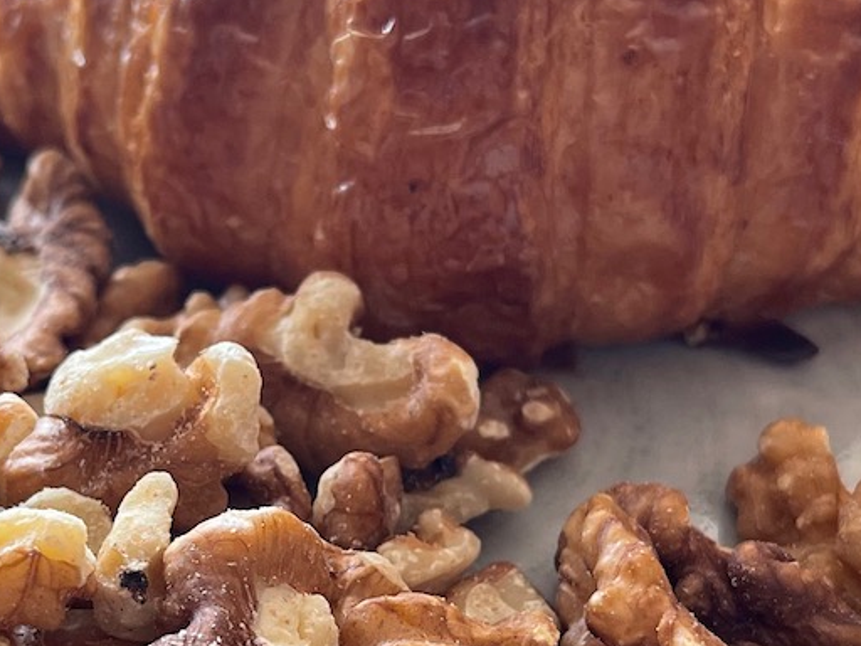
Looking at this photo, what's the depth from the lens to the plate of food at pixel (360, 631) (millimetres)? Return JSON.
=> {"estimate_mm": 235}
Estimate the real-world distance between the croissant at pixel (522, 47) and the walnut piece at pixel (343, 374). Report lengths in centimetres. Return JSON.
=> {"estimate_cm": 3.7}
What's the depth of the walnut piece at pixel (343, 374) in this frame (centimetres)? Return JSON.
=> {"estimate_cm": 26.4}
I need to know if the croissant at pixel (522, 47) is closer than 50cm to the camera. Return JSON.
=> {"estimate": true}
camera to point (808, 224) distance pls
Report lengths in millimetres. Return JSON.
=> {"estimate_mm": 279}
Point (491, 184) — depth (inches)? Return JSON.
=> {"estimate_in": 10.7}
